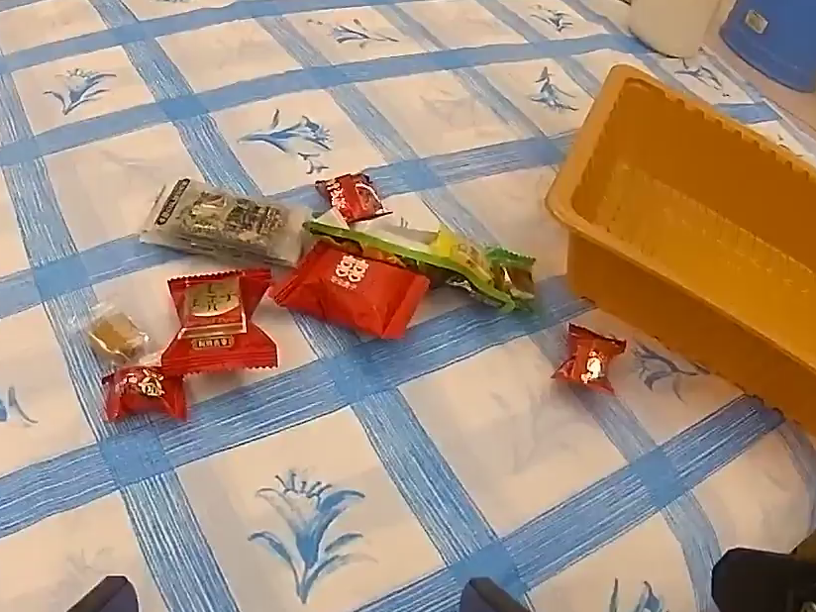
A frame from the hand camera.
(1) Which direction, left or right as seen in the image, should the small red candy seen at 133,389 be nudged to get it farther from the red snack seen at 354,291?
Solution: left
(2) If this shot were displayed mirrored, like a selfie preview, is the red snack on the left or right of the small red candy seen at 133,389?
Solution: left
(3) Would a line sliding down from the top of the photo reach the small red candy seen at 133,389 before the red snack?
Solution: no
